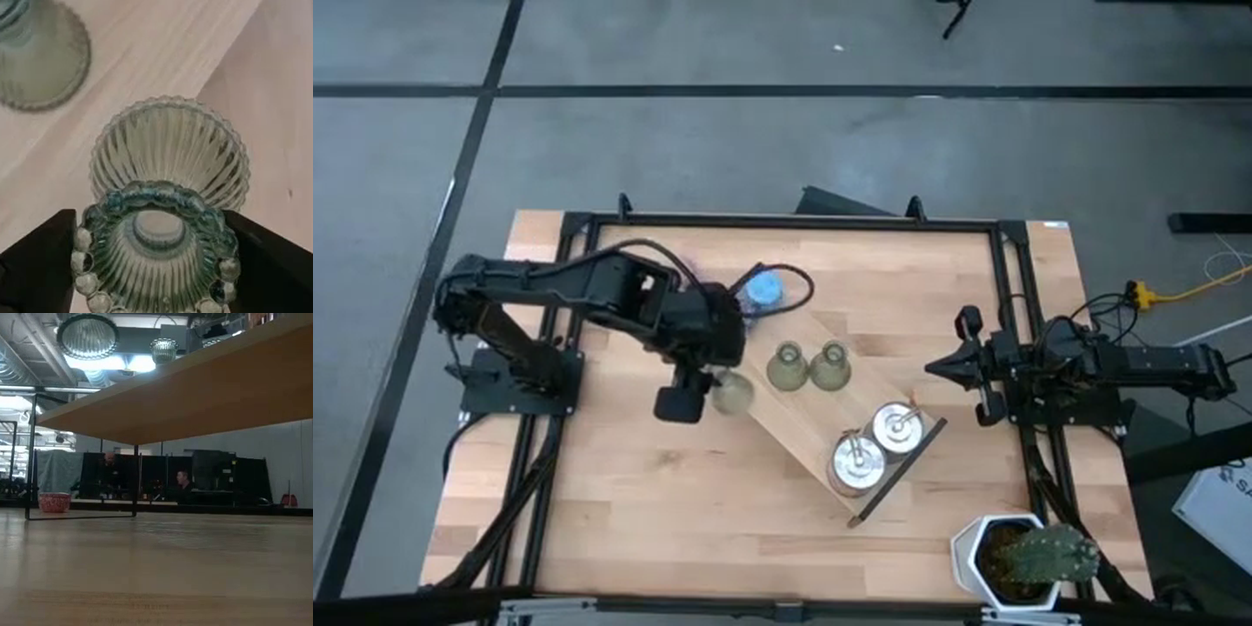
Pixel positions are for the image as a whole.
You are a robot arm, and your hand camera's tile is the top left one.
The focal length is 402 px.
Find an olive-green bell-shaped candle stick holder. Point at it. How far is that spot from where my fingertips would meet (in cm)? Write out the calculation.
Where the fingertips would meet: pixel (145, 227), depth ≈ 11.0 cm
Olive-green bell-shaped candle stick holder: pixel (167, 153), depth ≈ 10.3 cm
Forward = object depth - fingertip depth = 10.3 - 11.0 = -0.7 cm
Right of the fingertips ≈ 0.5 cm
Down from the fingertips ≈ -2.0 cm
Straight-line distance = √(forward² + right² + down²) = √((-0.7)² + 0.5² + (-2.0)²) = 2.2 cm
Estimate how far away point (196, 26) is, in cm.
24.2
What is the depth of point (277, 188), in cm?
37.8
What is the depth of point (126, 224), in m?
0.099
